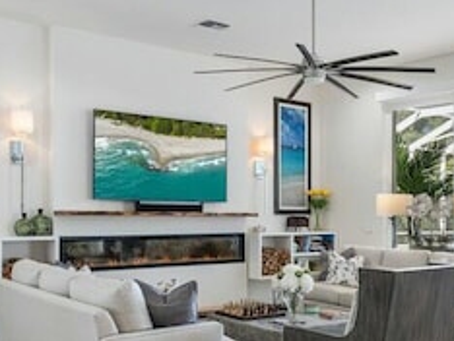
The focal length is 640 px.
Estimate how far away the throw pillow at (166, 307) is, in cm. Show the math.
Opposite edges: (137, 285), (198, 285)
Actual size ≈ 37.0 cm
Apparent size = 198 - 137 = 61 px
Distance from the camera = focal length × actual size / apparent size = 640 × 37.0 / 61 = 388.2 cm
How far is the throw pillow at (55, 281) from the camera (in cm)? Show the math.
Opposite edges: (38, 275), (70, 283)
Actual size ≈ 22.0 cm
Apparent size = √((70 - 38)² + (283 - 275)²) = 33 px
Distance from the camera = focal length × actual size / apparent size = 640 × 22.0 / 33 = 426.7 cm
